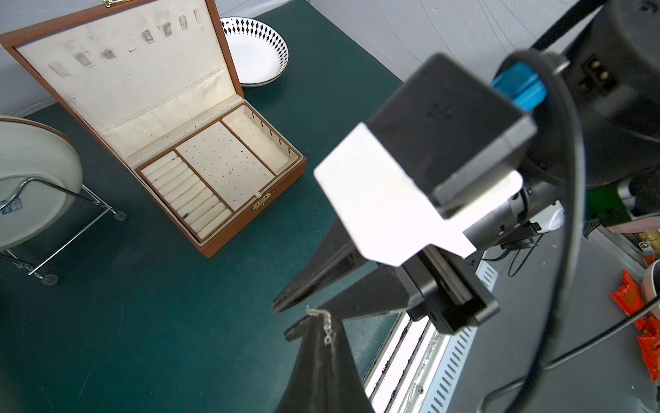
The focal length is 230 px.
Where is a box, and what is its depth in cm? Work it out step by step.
Pixel: (134, 63)
Endpoints: (106, 148), (224, 34)
Apparent size = √((224 - 106)² + (148 - 34)²) = 164 px
True size ≈ 24.3 cm
Distance = focal length × true size / apparent size = 230 × 24.3 / 164 = 34.1 cm
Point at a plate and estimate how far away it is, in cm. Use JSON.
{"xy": [257, 46], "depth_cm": 58.1}
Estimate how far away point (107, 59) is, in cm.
29.2
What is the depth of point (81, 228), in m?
0.365
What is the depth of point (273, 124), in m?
0.515
